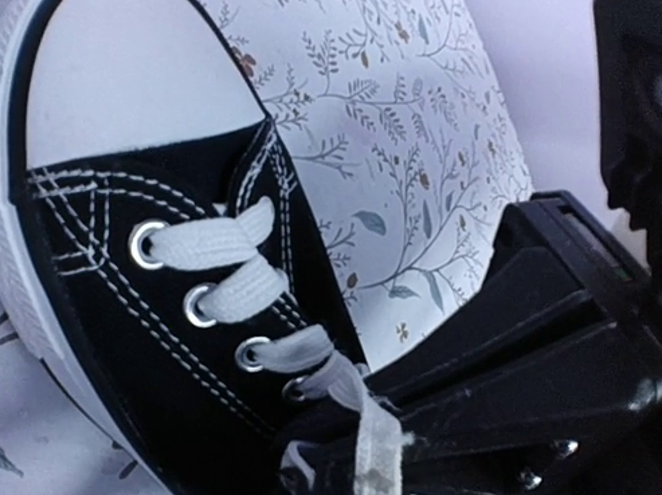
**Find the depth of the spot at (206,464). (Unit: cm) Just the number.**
8.8

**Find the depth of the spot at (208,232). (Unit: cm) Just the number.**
8.4

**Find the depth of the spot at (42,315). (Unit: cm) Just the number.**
7.4

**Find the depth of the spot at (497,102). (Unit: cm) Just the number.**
48.0

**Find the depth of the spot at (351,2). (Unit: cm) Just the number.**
24.9

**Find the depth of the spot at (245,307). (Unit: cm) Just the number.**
8.8

